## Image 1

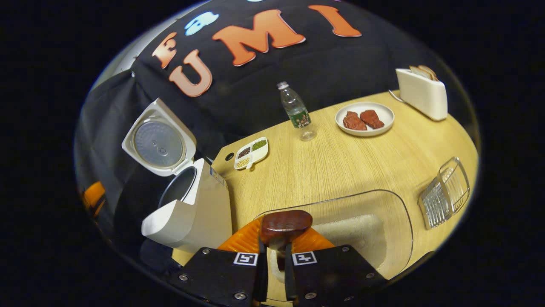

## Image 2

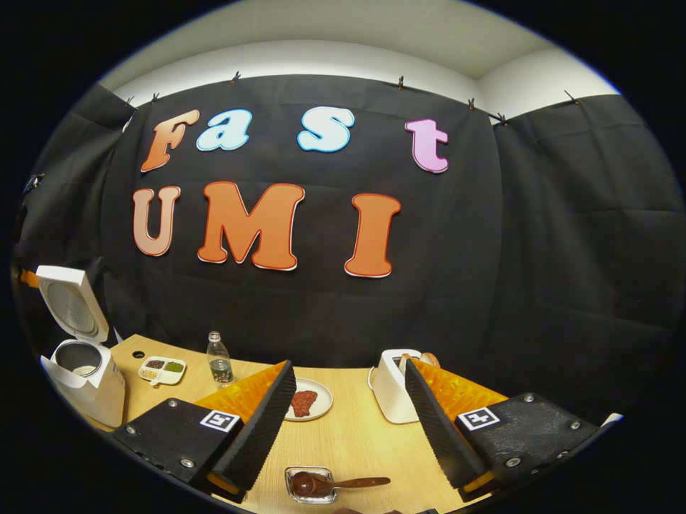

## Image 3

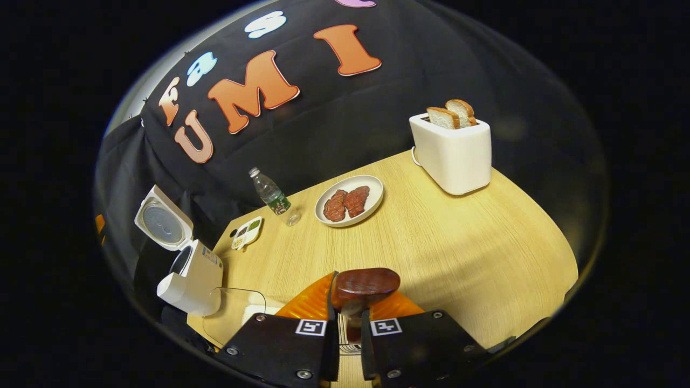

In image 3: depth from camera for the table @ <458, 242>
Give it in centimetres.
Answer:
Approximately 24 centimeters.
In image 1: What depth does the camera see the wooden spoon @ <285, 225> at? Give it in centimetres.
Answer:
Approximately 8 centimeters.
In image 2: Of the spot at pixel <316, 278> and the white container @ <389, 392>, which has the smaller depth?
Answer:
The white container @ <389, 392>.
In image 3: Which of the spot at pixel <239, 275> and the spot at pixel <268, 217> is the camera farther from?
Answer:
The spot at pixel <268, 217>.
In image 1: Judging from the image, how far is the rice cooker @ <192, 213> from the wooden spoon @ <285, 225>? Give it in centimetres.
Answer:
Approximately 21 centimeters.
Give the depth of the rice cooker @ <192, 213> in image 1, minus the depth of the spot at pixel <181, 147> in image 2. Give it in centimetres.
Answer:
-44 centimeters.
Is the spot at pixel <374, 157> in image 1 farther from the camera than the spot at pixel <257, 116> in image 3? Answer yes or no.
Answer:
No.
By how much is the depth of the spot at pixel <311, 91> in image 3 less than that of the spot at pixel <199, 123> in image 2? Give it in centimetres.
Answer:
15 centimeters.
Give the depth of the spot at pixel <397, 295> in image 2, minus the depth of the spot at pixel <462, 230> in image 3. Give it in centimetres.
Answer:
52 centimeters.
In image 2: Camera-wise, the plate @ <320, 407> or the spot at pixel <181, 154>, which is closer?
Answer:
The plate @ <320, 407>.
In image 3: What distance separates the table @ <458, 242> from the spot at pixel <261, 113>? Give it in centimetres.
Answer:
Approximately 75 centimeters.
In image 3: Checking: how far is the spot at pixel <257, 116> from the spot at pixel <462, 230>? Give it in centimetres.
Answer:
Approximately 76 centimeters.
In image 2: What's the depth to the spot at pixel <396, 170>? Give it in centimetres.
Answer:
Approximately 74 centimeters.
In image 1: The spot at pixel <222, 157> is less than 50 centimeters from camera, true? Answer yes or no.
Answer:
No.
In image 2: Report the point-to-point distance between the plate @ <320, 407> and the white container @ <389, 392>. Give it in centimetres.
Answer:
Approximately 19 centimeters.
